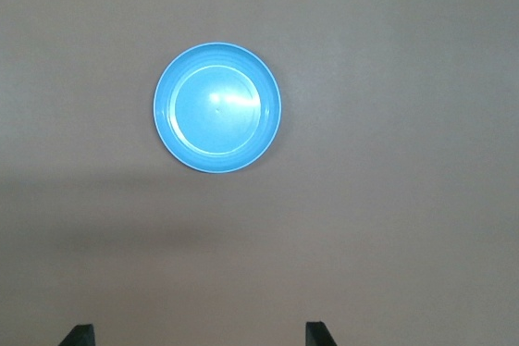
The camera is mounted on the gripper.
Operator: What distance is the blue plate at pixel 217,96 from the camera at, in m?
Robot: 0.568 m
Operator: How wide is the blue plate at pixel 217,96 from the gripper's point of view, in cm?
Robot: 19.6 cm
